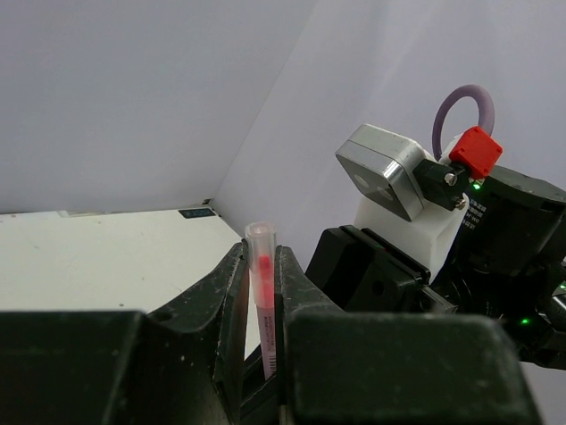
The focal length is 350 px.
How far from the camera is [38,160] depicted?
55.7 cm

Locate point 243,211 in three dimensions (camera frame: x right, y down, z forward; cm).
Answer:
(-11.0, -0.4, 97.1)

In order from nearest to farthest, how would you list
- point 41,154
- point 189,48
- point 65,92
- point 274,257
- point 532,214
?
point 274,257, point 532,214, point 65,92, point 41,154, point 189,48

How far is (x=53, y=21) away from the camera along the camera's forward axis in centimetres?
45.2

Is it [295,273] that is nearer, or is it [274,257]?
[295,273]

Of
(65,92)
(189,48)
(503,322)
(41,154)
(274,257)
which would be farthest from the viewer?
(189,48)

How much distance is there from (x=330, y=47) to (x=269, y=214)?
0.428 metres

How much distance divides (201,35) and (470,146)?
600 mm

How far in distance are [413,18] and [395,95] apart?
0.152 meters

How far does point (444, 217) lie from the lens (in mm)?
174

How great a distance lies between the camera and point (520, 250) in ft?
0.668

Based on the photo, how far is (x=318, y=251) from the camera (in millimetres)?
208

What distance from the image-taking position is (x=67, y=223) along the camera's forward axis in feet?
1.858

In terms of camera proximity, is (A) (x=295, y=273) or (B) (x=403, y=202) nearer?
(A) (x=295, y=273)

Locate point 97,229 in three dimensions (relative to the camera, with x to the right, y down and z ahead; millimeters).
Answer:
(-319, 28, 593)

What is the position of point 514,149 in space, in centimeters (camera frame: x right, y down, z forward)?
(42.0, -11.4, 63.9)

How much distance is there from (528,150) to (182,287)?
655 mm

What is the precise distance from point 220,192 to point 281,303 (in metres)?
0.936

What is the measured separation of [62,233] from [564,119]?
85.2cm

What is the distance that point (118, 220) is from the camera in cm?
64.1

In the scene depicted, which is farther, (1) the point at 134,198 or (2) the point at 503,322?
(1) the point at 134,198

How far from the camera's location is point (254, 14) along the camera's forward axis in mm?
684

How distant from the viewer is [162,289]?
560 millimetres
